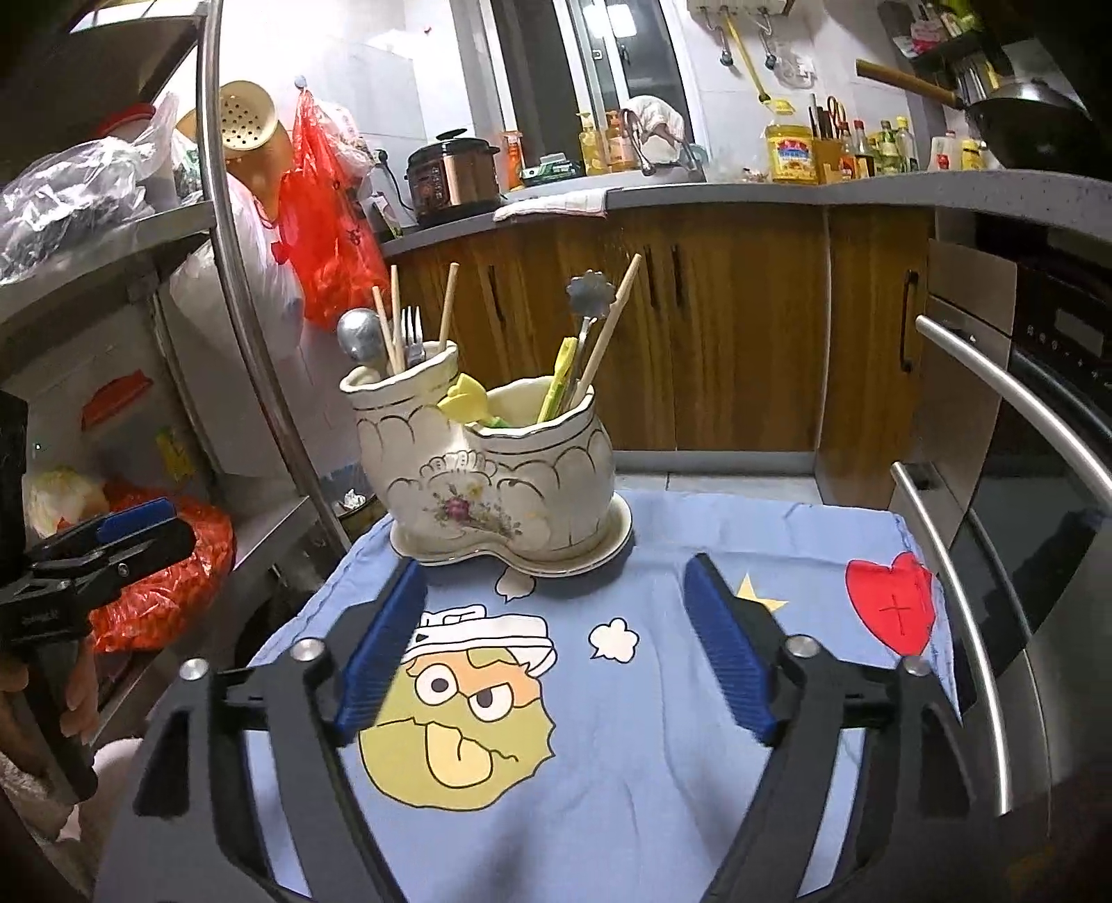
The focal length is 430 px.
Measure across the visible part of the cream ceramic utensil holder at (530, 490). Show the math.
Physical span ≈ 15.8 cm
Edges: (360, 445), (612, 458)
Span in pixels = √((612 − 360)² + (458 − 445)²) = 252 px
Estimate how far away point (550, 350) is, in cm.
110.4
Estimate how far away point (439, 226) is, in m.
0.970
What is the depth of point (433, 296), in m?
1.108
